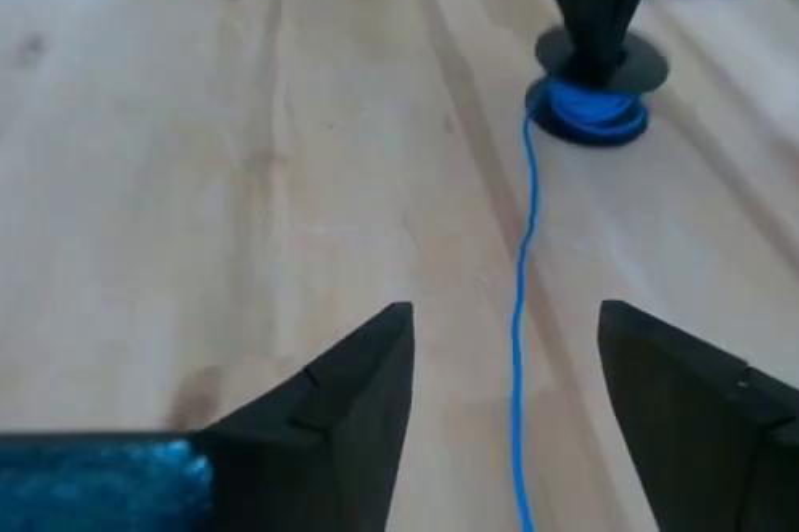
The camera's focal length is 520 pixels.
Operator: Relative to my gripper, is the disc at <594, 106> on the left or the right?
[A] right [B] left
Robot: [A]
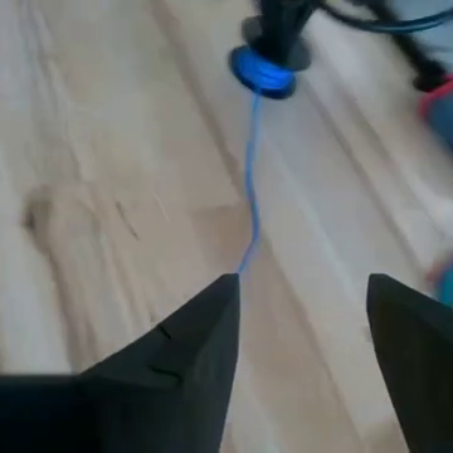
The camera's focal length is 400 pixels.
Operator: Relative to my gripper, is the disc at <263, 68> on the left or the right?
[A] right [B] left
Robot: [B]
